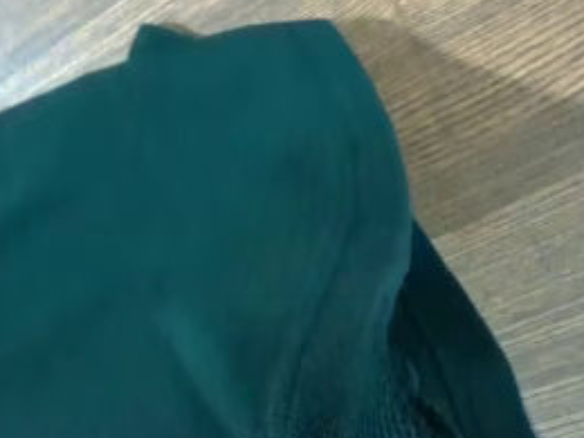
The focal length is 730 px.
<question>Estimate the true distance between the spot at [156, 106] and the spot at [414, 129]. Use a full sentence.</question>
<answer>The spot at [414, 129] lies at a distance from the spot at [156, 106] of about 12.4 centimetres.</answer>
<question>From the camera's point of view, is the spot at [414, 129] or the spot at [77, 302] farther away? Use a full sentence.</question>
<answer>In this photo, of the spot at [77, 302] and the spot at [414, 129], the more distant one is the spot at [77, 302].</answer>
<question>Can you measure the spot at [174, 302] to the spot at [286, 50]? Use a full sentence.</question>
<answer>The spot at [286, 50] lies at a distance from the spot at [174, 302] of about 12.3 centimetres.</answer>
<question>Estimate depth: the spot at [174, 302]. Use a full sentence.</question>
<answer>The distance from the camera to the spot at [174, 302] is 33.6 centimetres.</answer>
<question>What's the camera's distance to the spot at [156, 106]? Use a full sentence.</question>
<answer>The photo places the spot at [156, 106] at a depth of 34.8 centimetres.</answer>
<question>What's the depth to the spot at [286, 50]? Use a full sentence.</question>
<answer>Seen from the camera, the spot at [286, 50] lies at a depth of 32.1 centimetres.</answer>
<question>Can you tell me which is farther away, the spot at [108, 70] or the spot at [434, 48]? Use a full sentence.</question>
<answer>Of the spot at [108, 70] and the spot at [434, 48], the one with the larger depth is the spot at [108, 70].</answer>
